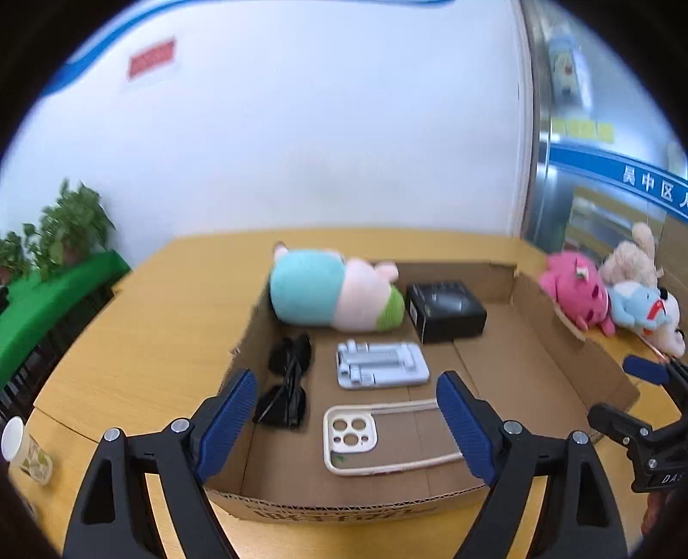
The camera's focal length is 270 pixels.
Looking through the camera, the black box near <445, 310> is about 353 mm away.
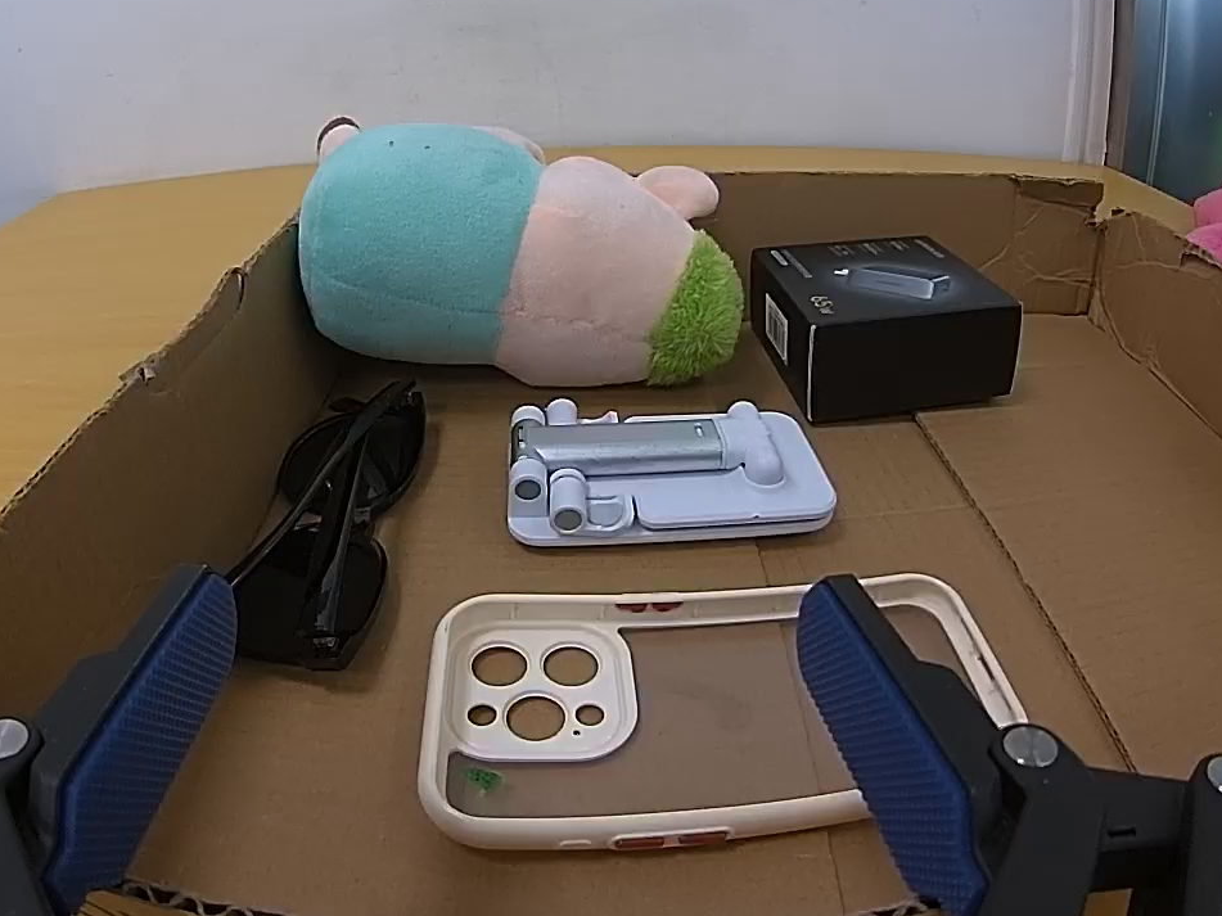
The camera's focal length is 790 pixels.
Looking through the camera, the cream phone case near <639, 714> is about 182 mm away.
